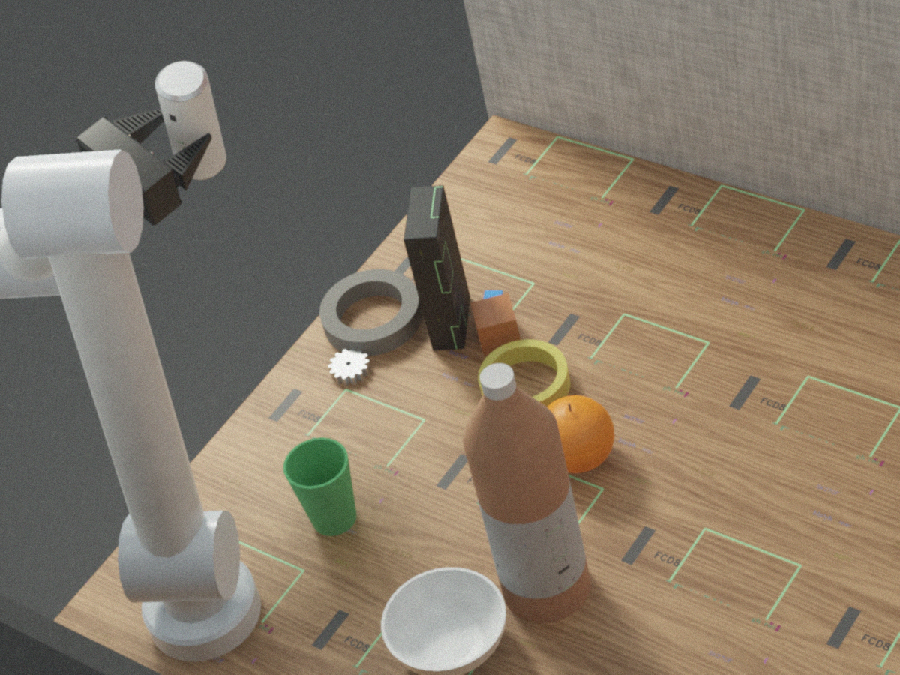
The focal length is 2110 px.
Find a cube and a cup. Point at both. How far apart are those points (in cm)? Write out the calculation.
Cube: pixel (495, 322), depth ≈ 229.4 cm
Cup: pixel (322, 484), depth ≈ 211.3 cm
Difference in the image plane ≈ 24.0 cm
Depth difference = 229.4 - 211.3 = 18.1 cm
Total distance = √(difference in the image plane² + depth difference²) = √(24.0² + 18.1²) = 30.1 cm
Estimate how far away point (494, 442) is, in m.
1.89
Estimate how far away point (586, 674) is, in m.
2.01
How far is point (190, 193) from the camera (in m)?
3.90
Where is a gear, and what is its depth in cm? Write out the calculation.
Location: (349, 367)
Opposite edges: (330, 373), (368, 361)
Span in the image = √((368 - 330)² + (373 - 361)²) = 40 px
True span ≈ 4.4 cm
Depth = focal length × true span / span in the image = 2110 × 4.4 / 40 = 232.1 cm
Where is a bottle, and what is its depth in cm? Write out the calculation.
Location: (526, 500)
Opposite edges: (478, 502), (569, 483)
Span in the image = √((569 - 478)² + (502 - 483)²) = 93 px
True span ≈ 8.6 cm
Depth = focal length × true span / span in the image = 2110 × 8.6 / 93 = 195.1 cm
